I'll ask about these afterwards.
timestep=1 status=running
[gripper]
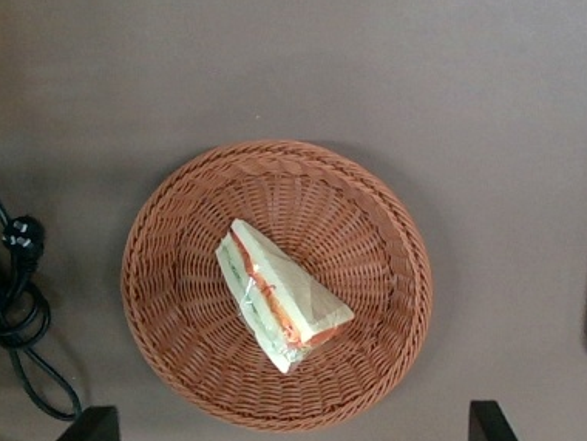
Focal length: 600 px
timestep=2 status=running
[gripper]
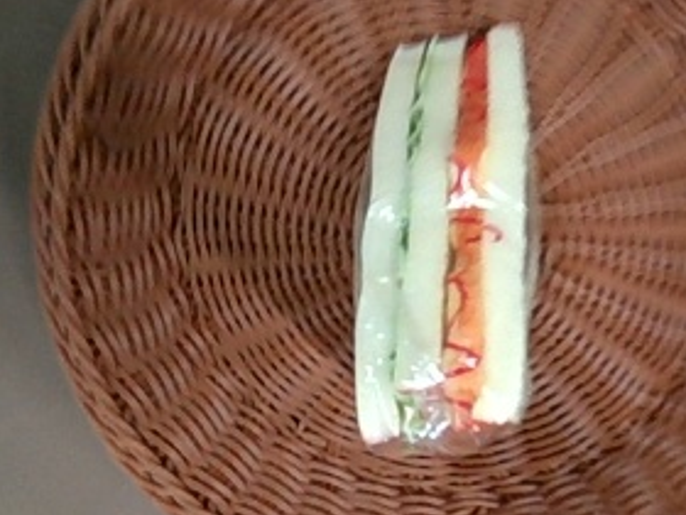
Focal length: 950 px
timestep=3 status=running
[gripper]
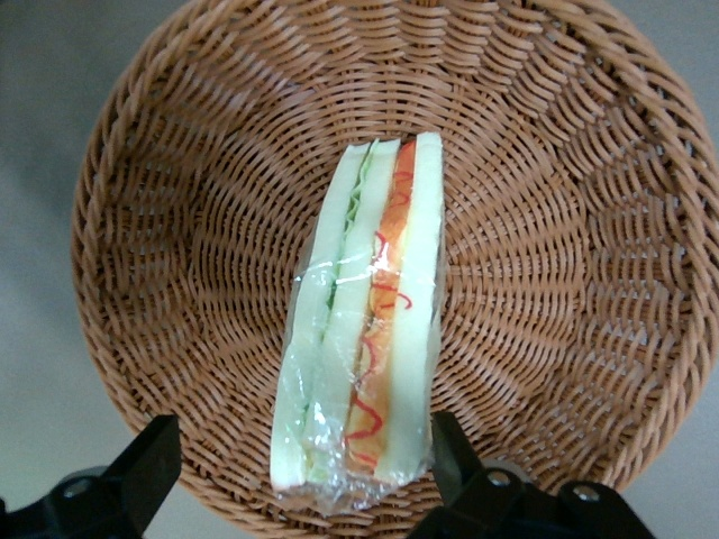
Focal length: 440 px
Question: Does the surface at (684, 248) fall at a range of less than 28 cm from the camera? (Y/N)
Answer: Y

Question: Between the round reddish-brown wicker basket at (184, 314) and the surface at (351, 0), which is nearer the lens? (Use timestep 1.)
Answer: surface at (351, 0)

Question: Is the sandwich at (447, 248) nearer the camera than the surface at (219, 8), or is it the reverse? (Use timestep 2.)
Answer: sandwich at (447, 248)

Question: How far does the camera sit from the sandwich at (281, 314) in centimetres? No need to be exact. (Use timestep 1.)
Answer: 52

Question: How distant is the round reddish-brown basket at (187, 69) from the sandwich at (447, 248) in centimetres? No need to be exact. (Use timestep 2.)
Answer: 14

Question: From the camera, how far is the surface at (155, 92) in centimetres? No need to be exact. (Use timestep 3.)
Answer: 19

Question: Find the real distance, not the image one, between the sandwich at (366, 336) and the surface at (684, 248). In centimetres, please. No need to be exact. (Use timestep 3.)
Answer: 14

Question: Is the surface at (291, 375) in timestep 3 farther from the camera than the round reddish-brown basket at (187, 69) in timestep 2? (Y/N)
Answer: N

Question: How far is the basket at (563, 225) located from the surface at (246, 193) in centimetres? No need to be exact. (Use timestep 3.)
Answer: 17

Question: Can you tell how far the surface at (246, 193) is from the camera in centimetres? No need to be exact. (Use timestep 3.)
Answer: 23

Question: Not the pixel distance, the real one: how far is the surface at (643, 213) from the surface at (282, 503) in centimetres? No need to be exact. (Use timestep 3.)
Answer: 23

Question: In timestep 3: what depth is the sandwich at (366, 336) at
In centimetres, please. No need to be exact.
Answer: 15

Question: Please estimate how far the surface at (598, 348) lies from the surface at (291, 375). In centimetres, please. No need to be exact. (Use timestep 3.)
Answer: 16

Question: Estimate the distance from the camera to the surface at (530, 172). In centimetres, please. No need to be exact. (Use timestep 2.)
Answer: 32

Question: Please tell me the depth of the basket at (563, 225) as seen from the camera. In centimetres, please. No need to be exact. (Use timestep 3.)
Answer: 22

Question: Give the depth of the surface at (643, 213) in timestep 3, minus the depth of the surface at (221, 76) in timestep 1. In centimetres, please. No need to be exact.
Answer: -39

